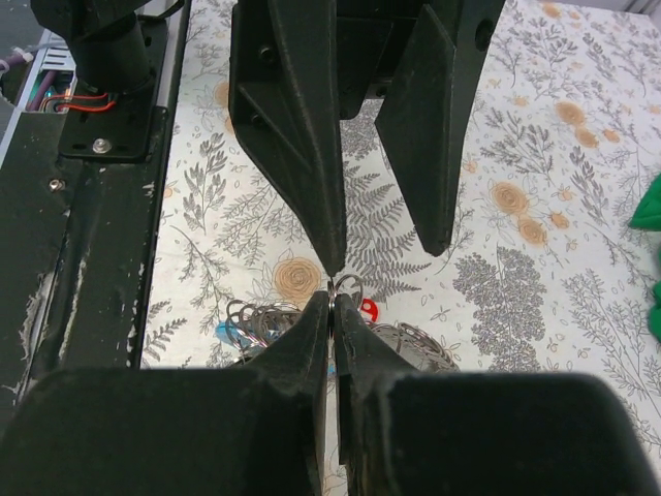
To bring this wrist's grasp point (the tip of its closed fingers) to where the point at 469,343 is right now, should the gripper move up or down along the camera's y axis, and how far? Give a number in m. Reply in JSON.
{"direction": "down", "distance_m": 0.056}

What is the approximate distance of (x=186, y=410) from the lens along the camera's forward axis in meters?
0.032

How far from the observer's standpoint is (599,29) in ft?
1.967

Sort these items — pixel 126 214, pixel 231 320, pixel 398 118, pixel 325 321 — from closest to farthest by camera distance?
pixel 325 321 → pixel 398 118 → pixel 231 320 → pixel 126 214

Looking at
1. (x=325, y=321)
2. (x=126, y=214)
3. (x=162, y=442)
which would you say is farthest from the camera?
(x=126, y=214)

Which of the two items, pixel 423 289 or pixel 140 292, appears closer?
pixel 140 292

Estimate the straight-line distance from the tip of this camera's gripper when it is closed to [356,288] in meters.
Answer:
0.187

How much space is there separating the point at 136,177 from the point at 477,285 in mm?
312

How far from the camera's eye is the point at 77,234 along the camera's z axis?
1.032 ft

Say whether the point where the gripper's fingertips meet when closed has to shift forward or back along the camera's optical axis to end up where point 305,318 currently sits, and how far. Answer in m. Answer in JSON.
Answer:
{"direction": "back", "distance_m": 0.035}

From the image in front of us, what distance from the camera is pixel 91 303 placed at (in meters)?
0.293

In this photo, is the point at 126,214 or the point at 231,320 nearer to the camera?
the point at 231,320

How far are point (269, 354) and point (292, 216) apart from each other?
27.4 centimetres

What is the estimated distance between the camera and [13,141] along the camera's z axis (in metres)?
0.342

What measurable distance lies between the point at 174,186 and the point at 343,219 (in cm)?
26.3

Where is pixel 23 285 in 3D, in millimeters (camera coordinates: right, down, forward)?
(-224, 24, 288)

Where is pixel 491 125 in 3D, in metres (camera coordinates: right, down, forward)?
(0.178, -0.144, 0.456)

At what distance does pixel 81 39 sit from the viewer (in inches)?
12.61

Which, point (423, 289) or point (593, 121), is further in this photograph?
point (593, 121)

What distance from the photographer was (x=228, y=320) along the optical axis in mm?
301

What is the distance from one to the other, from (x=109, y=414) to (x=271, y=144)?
0.145m

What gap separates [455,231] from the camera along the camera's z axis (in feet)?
1.244

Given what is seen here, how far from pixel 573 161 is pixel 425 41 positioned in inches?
15.30

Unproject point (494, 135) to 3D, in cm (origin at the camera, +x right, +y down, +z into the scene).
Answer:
(17.9, -13.1, 45.0)

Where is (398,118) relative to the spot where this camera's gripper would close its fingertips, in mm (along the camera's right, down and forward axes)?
(28, -75, 21)

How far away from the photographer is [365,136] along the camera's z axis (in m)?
0.415

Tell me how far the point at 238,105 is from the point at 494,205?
0.314m
